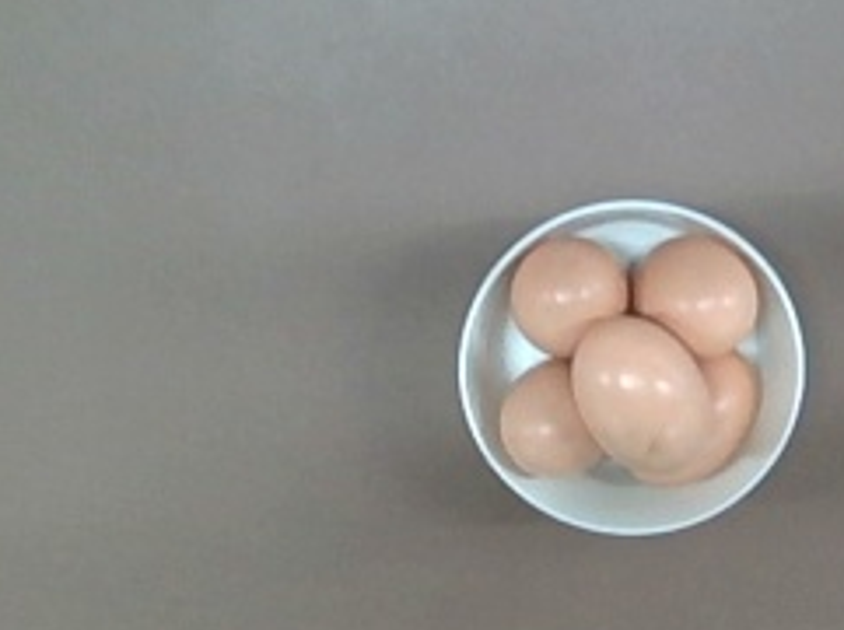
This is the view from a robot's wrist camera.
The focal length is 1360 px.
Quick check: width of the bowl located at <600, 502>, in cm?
That'd be about 12.1 centimeters.
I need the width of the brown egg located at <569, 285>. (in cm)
Just about 4.1 centimeters.
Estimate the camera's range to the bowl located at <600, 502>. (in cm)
Maybe 48.6 centimeters.
